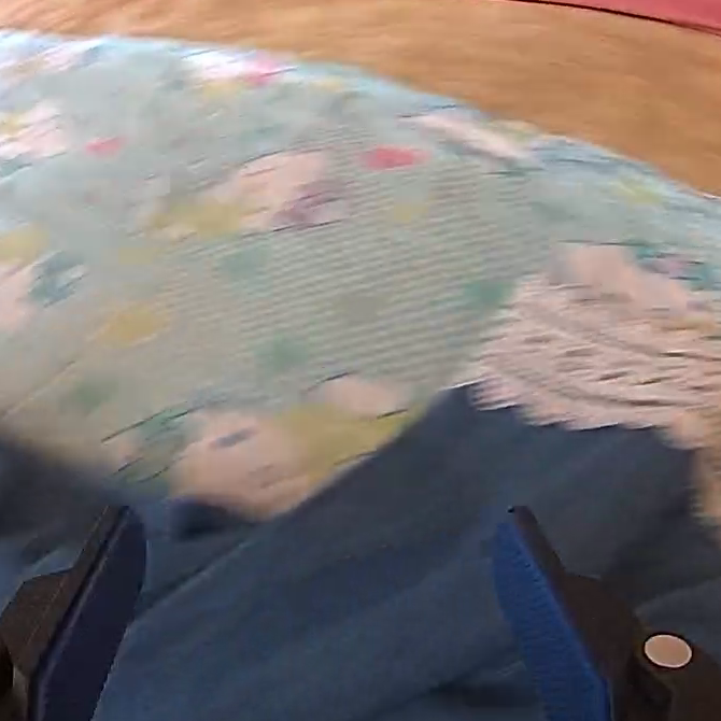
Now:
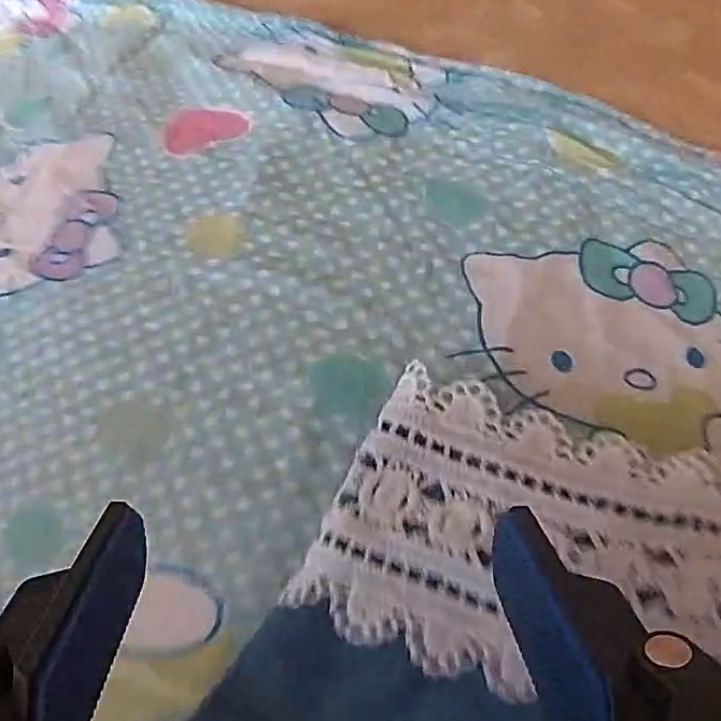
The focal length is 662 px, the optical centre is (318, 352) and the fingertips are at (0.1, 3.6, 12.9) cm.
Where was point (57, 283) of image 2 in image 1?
[296, 230]
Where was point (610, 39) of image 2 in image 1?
[665, 132]
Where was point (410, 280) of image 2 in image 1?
[523, 250]
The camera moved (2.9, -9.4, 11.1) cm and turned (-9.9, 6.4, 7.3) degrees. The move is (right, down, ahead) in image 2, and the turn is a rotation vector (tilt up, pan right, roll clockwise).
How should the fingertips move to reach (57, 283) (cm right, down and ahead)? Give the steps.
Match in image 1: (296, 230)
Lens distortion: large, but it mostly cancels out here
With the camera's turn undone = (296, 230) rotated by (9.9, -6.4, -7.3) degrees = (195, 114)
Shift in y = 114 - 283 = -169 px
Pixels from centre = 114 - 352 = -238 px
Depth = (focal length · move down - pixels from centre · move ahead) / shift = (662 · (-9.4) - (-238) · 11.1) / (-169) = (-6222.8 - (-2641.8)) / (-169) = -3581 / (-169) = 21.2 cm
Right of the camera ≈ -8.9 cm
Down from the camera ≈ -2.4 cm
Offset = (right, down, depth) - fingertips = (-8.9, -2.4, 21.2) - (0.1, 3.6, 12.9) = (-9.0, -6.0, 8.3) cm
Between the fingers? no
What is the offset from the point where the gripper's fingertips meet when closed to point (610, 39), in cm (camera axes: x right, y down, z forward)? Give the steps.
Match in image 1: (665, 132)
Lens distortion: too large to triangulate
Depth by eye ≈ 26.6 cm
Right of the camera ≈ 13.8 cm
Down from the camera ≈ -14.9 cm
Offset = (right, down, depth) - fingertips = (13.8, -14.9, 26.6) - (0.1, 3.6, 12.9) = (13.7, -18.5, 13.7) cm
Between the fingers? no
